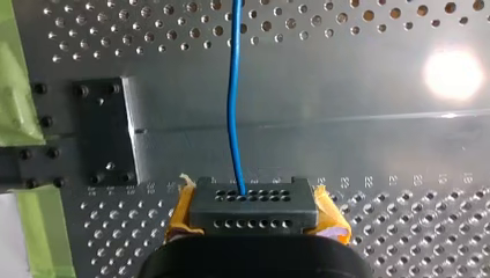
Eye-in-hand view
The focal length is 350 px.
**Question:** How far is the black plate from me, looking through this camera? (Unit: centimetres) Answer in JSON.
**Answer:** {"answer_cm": 32.1}

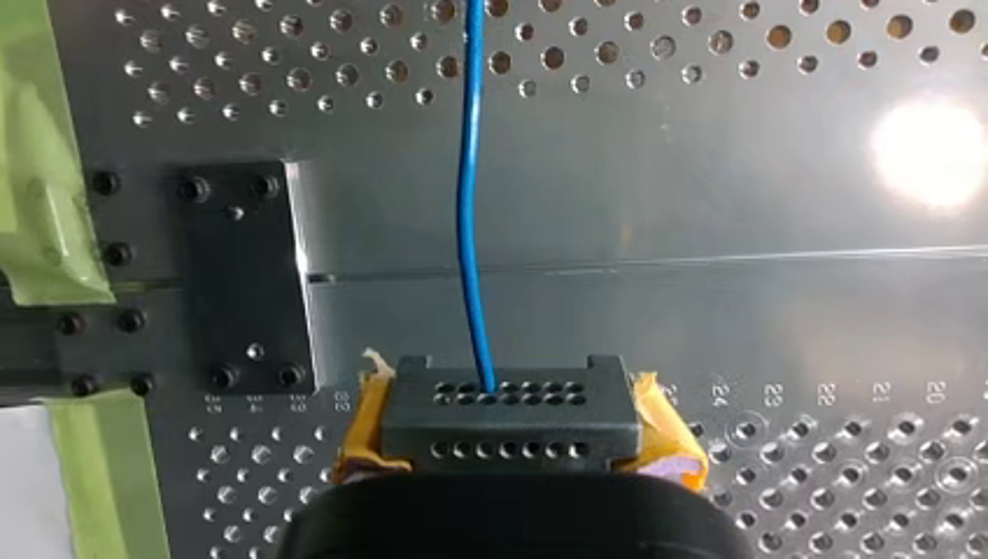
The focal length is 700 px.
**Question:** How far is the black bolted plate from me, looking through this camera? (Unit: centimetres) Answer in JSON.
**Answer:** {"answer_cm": 29.6}

